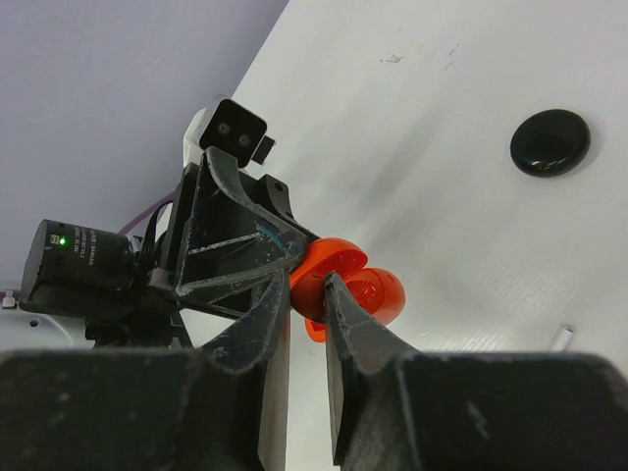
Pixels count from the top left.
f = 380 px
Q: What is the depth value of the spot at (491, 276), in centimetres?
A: 28.3
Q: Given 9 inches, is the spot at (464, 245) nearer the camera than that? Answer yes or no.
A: no
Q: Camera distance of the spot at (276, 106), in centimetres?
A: 52.4
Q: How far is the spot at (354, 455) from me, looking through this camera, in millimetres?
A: 70
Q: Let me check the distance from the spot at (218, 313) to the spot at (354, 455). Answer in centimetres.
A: 16.7
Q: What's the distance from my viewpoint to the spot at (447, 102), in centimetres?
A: 34.5
